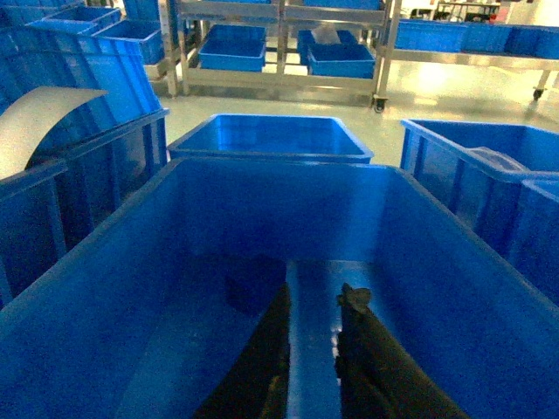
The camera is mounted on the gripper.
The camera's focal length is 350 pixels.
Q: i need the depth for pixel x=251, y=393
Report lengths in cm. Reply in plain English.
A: From the lens, pixel x=251, y=393 is about 6.2 cm away.
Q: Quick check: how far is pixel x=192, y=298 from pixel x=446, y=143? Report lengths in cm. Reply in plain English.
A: A straight line from pixel x=192, y=298 to pixel x=446, y=143 would be 52.4 cm long.
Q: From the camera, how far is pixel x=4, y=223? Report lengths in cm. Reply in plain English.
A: From the viewpoint of this photo, pixel x=4, y=223 is 37.1 cm away.
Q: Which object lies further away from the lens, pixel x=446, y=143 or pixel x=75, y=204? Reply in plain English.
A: From the camera's viewpoint, the farther of pixel x=446, y=143 and pixel x=75, y=204 is pixel x=446, y=143.
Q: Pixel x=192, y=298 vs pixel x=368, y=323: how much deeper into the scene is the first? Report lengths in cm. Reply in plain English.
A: Compared with pixel x=368, y=323, pixel x=192, y=298 is farther from the lens by 37.9 cm.
